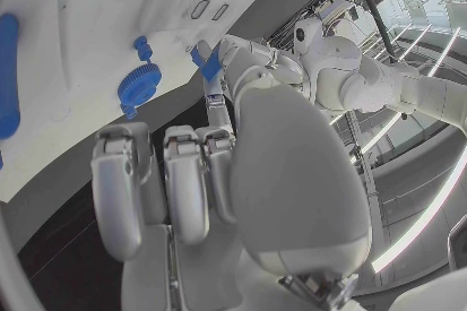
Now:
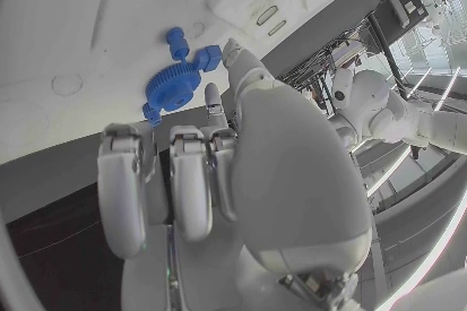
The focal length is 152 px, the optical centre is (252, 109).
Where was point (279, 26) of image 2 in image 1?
[222, 10]
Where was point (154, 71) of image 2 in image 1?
[119, 80]
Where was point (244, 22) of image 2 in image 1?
[179, 23]
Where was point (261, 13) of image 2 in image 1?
[192, 10]
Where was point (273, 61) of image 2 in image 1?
[241, 32]
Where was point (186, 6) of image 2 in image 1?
[122, 35]
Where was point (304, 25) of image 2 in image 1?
out of view
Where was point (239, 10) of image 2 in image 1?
[166, 19]
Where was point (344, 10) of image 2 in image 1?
out of view
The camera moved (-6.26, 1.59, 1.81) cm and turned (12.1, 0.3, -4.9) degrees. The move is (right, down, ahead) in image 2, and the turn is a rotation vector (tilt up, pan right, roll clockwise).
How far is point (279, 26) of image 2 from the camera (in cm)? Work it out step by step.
Match in image 1: (222, 10)
Lens distortion: too large to triangulate
Depth ≈ 16.7 cm
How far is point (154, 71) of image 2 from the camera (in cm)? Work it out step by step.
Match in image 1: (119, 80)
Lens distortion: too large to triangulate
Depth ≈ 11.8 cm
